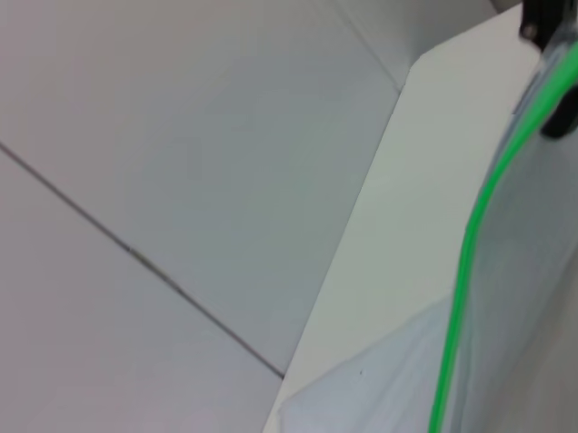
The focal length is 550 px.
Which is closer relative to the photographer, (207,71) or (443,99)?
(207,71)

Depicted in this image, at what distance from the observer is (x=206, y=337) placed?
1.342ft

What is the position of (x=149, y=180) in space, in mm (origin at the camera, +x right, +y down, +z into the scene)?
(-102, -27, 403)

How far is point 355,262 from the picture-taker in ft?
1.616

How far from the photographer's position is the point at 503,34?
1.942 ft

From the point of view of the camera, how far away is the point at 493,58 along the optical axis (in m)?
0.569

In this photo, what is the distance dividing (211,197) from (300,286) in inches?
4.51

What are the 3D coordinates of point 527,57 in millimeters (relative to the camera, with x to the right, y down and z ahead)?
(222, -149, 525)

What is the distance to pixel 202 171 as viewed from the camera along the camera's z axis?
17.26 inches

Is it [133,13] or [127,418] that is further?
[133,13]

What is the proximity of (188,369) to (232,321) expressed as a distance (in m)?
0.050

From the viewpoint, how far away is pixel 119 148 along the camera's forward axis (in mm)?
393

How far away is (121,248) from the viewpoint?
0.376 m

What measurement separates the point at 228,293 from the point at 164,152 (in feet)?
0.391

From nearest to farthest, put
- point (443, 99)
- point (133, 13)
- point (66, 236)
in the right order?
point (66, 236), point (133, 13), point (443, 99)

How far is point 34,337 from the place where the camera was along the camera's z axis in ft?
1.080

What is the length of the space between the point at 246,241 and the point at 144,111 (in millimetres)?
130

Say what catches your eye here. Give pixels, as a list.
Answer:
- zipper (466, 261)
